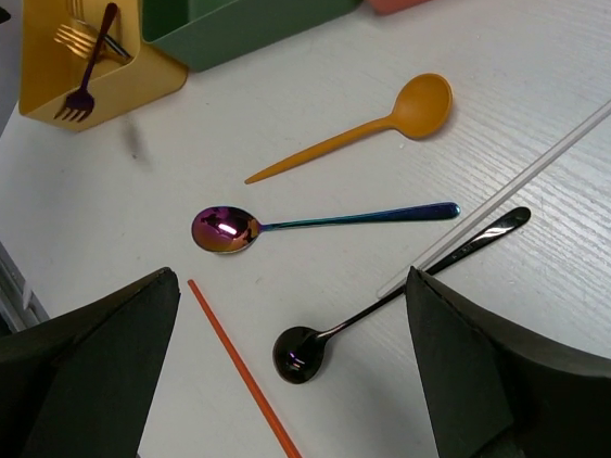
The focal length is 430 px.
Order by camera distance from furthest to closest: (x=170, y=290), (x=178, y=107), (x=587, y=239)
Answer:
(x=178, y=107), (x=587, y=239), (x=170, y=290)

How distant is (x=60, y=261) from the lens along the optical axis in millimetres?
476

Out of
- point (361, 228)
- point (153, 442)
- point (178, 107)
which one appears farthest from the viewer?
point (178, 107)

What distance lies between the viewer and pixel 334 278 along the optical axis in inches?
12.33

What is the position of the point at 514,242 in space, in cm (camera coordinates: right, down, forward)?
(12.9, 0.8, 25.8)

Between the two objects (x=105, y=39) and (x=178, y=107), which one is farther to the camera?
(x=105, y=39)

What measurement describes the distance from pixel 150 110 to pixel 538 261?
0.38 metres

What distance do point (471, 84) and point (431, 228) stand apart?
100 mm

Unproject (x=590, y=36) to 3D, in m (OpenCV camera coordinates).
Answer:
(0.172, -0.116, 0.252)

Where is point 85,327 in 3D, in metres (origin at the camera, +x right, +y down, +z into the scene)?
(-0.047, 0.021, 0.091)

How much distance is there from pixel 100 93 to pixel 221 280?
0.718 ft

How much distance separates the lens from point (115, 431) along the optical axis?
0.334 feet

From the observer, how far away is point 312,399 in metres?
0.31

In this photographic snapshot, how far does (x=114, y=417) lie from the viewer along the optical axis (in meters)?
0.10

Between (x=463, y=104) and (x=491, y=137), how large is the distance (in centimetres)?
3.0

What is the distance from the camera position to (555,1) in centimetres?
26.3

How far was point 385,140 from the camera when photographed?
30.7 cm

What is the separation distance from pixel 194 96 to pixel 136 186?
0.11m

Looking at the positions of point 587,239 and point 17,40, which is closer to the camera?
point 587,239

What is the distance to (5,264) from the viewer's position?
1.738 feet

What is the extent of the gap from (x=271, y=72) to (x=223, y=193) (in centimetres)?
11.2

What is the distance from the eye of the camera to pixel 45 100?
463 mm

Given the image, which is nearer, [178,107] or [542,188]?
[542,188]
